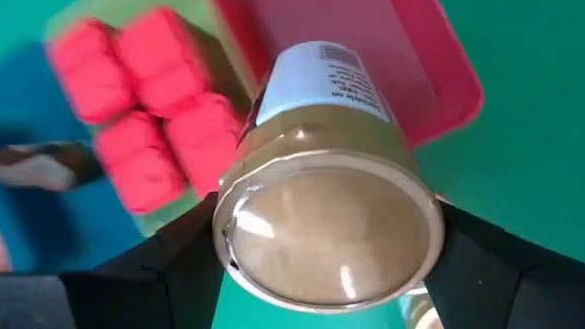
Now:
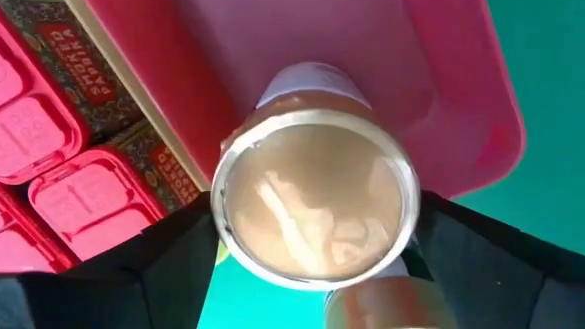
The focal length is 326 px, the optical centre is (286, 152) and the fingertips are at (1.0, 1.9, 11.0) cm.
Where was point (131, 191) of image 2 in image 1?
[227, 122]
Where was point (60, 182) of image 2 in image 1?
[185, 114]
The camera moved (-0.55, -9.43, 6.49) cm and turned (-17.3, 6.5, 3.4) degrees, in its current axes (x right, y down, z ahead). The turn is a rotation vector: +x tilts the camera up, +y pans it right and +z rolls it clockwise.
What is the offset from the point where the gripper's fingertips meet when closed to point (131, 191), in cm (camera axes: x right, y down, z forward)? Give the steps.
In image 1: (227, 122)
Lens distortion: small
Without the rotation = (227, 122) rotated by (17.3, -6.5, -3.4) degrees = (176, 19)
Shift in y = 19 - 191 = -172 px
Pixels from centre = 19 - 152 = -133 px
Depth = (focal length × move down - pixels from centre × move ahead) / shift = (326 × (-9.43) - (-133) × 6.49) / (-172) = (-3074.18 - (-863.17)) / (-172) = -2211.01 / (-172) = 12.9 cm
Right of the camera = (x - centre x) × depth / focal length = (131 - 286) × 12.9 / 326 = -6.1 cm
Down from the camera = (y - centre y) × depth / focal length = (191 - 152) × 12.9 / 326 = 1.5 cm
From the fingertips = (right, down, depth) - fingertips = (-6.1, 1.5, 12.9) - (1.0, 1.9, 11.0) = (-7.1, -0.4, 1.9) cm
Between the fingers? no
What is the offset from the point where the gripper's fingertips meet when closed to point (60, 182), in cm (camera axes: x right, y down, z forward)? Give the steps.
In image 1: (185, 114)
Lens distortion: small
Without the rotation = (185, 114) rotated by (17.3, -6.5, -3.4) degrees = (126, 11)
Shift in y = 11 - 182 = -171 px
Pixels from centre = 11 - 152 = -141 px
Depth = (focal length × move down - pixels from centre × move ahead) / shift = (326 × (-9.43) - (-141) × 6.49) / (-171) = (-3074.18 - (-915.09)) / (-171) = -2159.09 / (-171) = 12.6 cm
Right of the camera ≈ -8.9 cm
Down from the camera ≈ 1.2 cm
From the fingertips = (right, down, depth) - fingertips = (-8.9, 1.2, 12.6) - (1.0, 1.9, 11.0) = (-9.9, -0.7, 1.6) cm
Between the fingers? no
